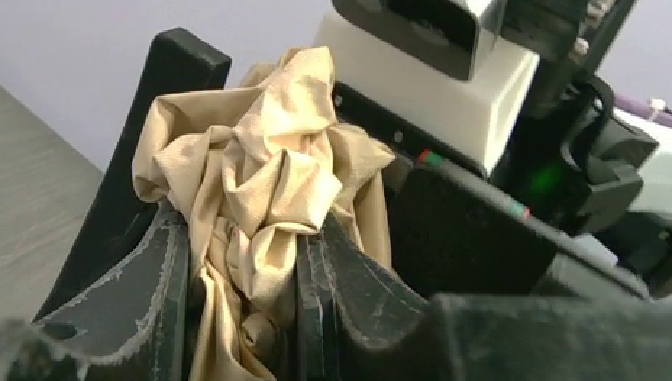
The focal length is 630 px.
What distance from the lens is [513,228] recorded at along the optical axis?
0.500 ft

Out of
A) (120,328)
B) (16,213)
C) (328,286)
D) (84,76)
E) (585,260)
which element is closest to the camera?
(120,328)

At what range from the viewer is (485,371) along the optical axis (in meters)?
0.037

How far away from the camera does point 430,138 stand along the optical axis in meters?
0.169

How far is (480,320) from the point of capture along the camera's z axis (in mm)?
39

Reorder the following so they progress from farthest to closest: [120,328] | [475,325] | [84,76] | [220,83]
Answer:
[84,76] → [220,83] → [120,328] → [475,325]

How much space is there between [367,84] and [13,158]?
62.0 cm

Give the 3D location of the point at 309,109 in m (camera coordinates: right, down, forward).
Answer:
(-0.006, -0.016, 0.126)

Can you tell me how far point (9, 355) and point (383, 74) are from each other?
143 mm

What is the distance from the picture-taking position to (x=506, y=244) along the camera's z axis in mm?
154

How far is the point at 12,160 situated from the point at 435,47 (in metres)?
0.644

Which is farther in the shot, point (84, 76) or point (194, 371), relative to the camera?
point (84, 76)

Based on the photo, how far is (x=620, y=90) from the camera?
70.6 centimetres

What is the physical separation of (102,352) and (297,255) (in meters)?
0.051

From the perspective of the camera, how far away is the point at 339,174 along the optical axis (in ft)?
0.460

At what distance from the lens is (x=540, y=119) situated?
0.255 metres

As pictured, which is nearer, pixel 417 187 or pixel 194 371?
pixel 194 371

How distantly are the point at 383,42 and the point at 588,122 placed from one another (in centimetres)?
12.8

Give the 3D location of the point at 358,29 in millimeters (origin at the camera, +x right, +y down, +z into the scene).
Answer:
(6, -44, 168)

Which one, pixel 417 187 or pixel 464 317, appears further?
pixel 417 187

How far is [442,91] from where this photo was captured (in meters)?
0.164

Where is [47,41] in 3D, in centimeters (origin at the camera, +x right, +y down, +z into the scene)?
(-39.3, -20.2, 79.9)
